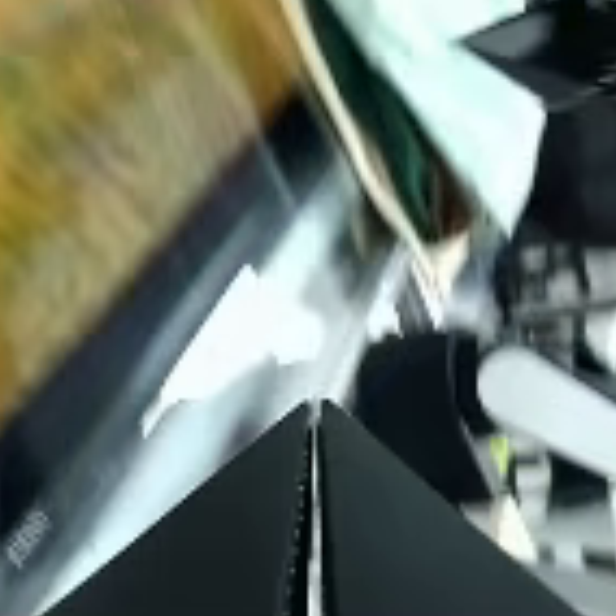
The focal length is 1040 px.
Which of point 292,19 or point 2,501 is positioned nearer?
point 2,501

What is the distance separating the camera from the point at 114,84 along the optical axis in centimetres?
60.1

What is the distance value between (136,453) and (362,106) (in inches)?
15.34

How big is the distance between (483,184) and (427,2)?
0.153 m

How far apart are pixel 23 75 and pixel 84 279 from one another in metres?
0.109

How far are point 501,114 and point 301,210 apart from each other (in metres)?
0.224

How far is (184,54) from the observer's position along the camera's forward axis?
0.676 meters

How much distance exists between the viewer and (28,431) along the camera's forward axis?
0.492 meters

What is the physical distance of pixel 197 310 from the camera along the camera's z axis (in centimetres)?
63.2

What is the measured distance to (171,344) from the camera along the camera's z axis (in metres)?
0.602

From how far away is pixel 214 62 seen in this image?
0.708 meters

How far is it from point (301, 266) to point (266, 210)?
0.048m

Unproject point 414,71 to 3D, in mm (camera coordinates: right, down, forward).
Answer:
(81, -181, 792)

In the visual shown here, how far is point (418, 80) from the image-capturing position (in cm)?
79.5

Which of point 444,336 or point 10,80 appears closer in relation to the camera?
point 10,80

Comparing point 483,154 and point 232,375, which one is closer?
point 232,375

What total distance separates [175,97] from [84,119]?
3.94 inches

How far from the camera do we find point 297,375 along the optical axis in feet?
2.266

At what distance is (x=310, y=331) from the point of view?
723mm

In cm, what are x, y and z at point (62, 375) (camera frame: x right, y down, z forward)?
(-12.2, 3.3, 52.0)

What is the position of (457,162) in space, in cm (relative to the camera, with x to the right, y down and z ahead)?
(11.9, -11.6, 82.7)
